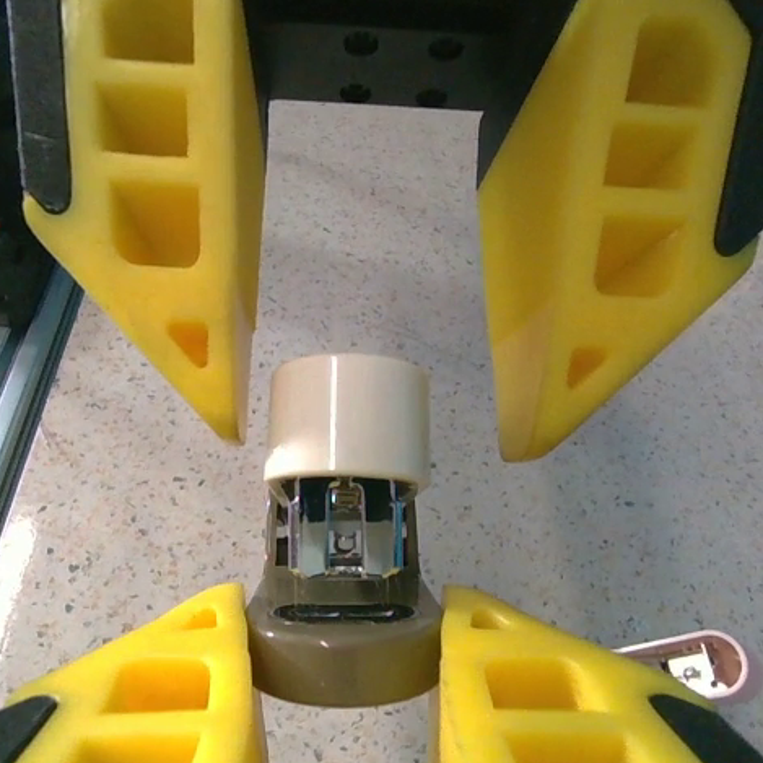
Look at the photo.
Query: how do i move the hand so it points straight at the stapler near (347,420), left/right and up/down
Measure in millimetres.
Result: left by 0, up by 35
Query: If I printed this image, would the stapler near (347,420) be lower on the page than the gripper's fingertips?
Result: no
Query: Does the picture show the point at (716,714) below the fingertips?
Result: yes
